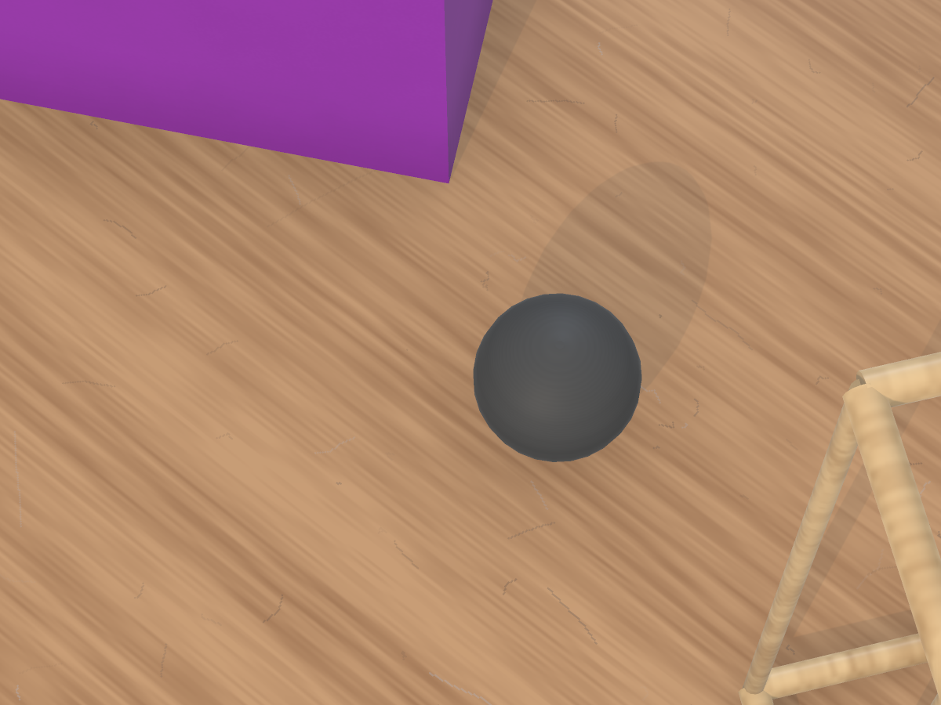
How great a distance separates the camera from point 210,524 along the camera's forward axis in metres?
0.610

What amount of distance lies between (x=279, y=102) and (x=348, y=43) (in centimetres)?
4.0

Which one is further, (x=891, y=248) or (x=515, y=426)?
(x=891, y=248)

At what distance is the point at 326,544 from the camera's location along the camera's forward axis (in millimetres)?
608

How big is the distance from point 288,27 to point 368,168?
67 millimetres

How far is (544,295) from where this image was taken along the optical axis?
598mm

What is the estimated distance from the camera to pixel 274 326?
630 mm

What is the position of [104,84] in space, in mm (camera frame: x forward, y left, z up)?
(634, 91, 67)

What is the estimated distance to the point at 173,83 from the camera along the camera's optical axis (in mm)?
626

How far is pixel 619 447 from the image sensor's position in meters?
0.617

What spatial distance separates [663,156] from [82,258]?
0.148 meters

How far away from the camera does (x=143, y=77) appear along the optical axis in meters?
0.627

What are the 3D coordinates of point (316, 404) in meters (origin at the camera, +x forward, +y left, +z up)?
(0.621, 0.038, -0.013)

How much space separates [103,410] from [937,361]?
263 millimetres

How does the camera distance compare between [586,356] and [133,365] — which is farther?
[133,365]

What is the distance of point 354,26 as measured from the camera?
58.1 cm

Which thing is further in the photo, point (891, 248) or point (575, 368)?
point (891, 248)
